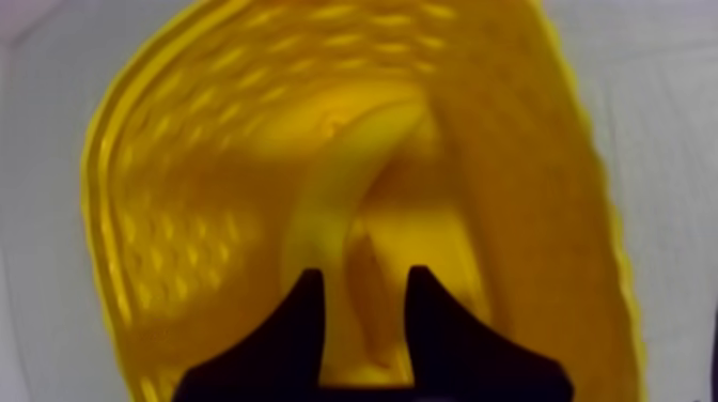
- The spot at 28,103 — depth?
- It's roughly 0.311 meters from the lens.
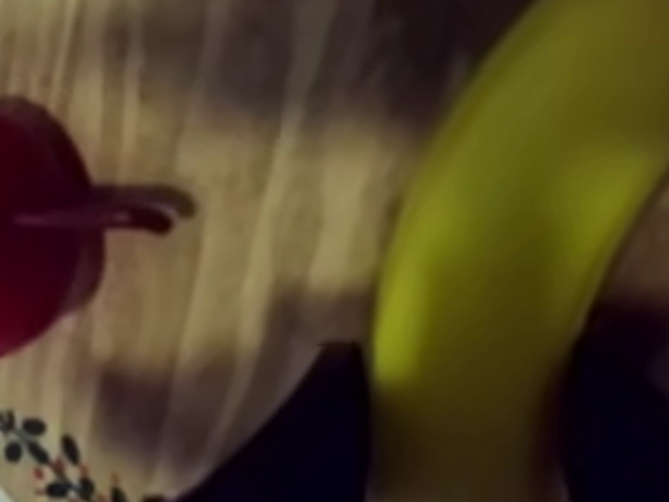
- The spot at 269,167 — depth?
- It's roughly 0.170 meters from the lens.
